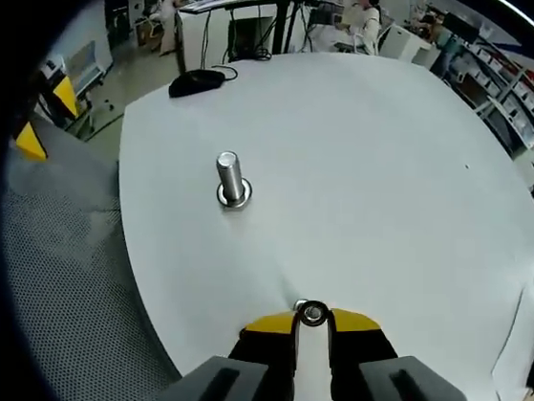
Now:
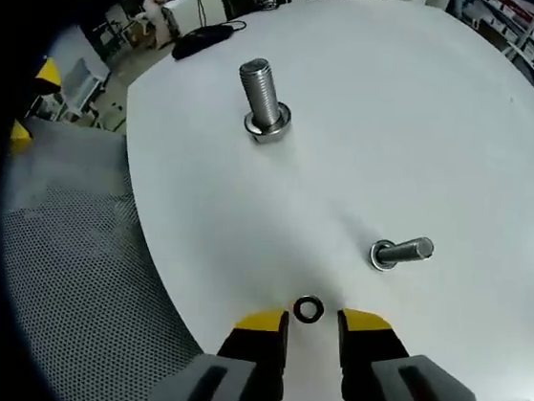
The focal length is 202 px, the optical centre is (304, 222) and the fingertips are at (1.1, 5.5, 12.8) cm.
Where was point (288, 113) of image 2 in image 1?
[249, 189]
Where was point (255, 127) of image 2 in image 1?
[224, 198]
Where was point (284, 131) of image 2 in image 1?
[246, 203]
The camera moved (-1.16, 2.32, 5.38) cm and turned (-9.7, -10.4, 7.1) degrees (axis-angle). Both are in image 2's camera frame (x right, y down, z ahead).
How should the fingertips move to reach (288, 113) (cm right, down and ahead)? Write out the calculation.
Match in image 1: (249, 189)
Lens distortion: too large to triangulate
Estimated depth ~ 13.7 cm
Right of the camera ~ -1.3 cm
Down from the camera ~ -8.2 cm
From the fingertips = (right, down, depth) - fingertips = (-1.3, -8.2, 13.7) - (1.1, 5.5, 12.8) = (-2.4, -13.7, 0.9) cm
Would the fingertips close on that exact spot? no
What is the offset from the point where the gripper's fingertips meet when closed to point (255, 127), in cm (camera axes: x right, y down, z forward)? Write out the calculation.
Match in image 1: (224, 198)
Lens distortion: too large to triangulate
Estimated depth ~ 13.7 cm
Right of the camera ~ -3.7 cm
Down from the camera ~ -7.1 cm
From the fingertips = (right, down, depth) - fingertips = (-3.7, -7.1, 13.7) - (1.1, 5.5, 12.8) = (-4.8, -12.6, 0.9) cm
Would the fingertips close on that exact spot? no
